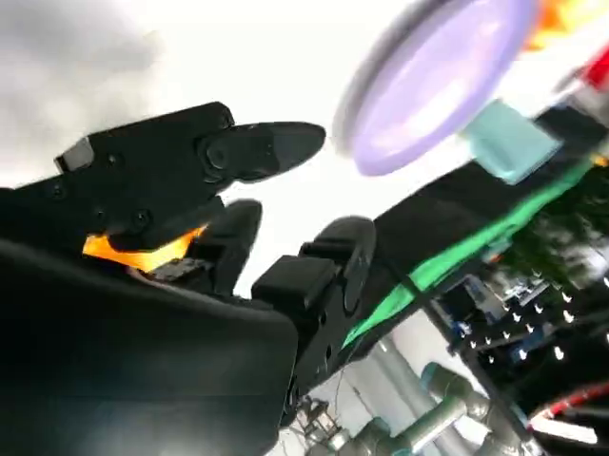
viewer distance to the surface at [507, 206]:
93.7 cm
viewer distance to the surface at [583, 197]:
345.4 cm
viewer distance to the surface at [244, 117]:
23.4 cm
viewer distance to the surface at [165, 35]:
16.2 cm
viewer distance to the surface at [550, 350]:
452.7 cm
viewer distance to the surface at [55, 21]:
13.5 cm
